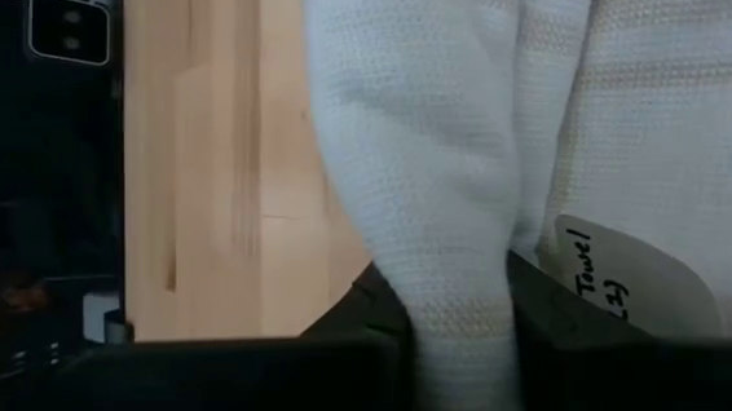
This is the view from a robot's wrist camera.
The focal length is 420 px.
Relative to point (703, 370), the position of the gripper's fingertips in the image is higher.
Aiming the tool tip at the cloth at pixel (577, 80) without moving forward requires 0.030 meters right and 0.043 meters up.
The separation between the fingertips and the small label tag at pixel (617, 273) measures 0.041 meters.
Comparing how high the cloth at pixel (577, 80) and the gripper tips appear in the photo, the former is higher.
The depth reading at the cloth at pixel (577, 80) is 0.099 meters.
